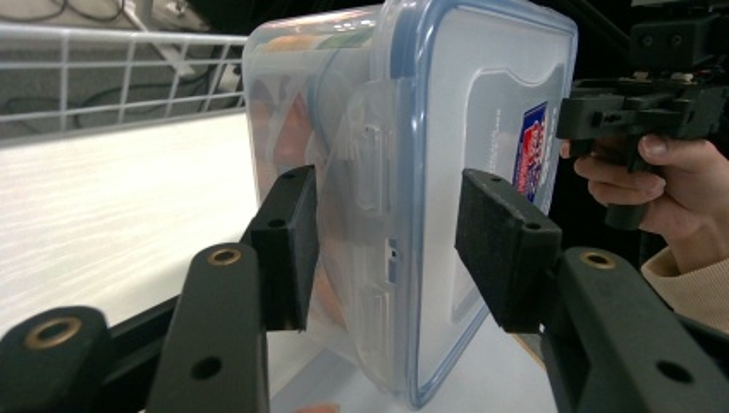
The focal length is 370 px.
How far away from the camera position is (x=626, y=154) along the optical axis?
0.25 metres

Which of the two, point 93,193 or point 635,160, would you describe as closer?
point 635,160

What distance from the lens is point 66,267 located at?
319 millimetres

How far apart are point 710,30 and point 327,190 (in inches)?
10.69

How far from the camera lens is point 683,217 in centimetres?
26.3

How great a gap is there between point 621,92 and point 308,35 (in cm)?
24.3

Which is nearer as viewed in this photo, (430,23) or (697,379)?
(697,379)

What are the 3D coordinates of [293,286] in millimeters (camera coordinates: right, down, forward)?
(-15, 18, 82)

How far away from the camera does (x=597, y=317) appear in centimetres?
5.9

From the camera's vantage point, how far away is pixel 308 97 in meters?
0.12

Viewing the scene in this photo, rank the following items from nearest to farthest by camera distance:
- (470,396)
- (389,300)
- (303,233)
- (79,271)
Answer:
(303,233) < (389,300) < (79,271) < (470,396)

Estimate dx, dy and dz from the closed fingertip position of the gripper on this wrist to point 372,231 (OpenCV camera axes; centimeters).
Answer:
(-0.8, 0.1, 0.5)

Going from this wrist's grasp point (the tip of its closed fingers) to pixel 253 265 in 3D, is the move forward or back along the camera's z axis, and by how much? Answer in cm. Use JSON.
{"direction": "back", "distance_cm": 4.2}

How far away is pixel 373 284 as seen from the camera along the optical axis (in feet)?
0.42

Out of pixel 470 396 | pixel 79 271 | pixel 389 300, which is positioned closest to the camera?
pixel 389 300

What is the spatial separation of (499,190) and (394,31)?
4.9 centimetres

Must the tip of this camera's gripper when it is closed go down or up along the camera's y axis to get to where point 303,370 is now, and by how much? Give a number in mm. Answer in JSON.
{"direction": "down", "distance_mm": 153}

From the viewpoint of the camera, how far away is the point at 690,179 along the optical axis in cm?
24.5

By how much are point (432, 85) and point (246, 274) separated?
0.234 ft

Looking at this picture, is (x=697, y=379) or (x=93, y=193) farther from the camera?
(x=93, y=193)

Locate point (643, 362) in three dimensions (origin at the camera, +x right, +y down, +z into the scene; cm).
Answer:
(3.9, 2.1, 5.1)

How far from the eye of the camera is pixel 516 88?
7.30 inches

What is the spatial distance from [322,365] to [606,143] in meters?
0.32

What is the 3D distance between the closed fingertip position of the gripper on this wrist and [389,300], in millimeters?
28

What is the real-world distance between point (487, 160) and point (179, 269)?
1.035 ft

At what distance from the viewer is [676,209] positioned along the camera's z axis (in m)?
0.26

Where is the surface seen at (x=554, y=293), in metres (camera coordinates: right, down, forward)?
(0.040, 0.018, 0.078)
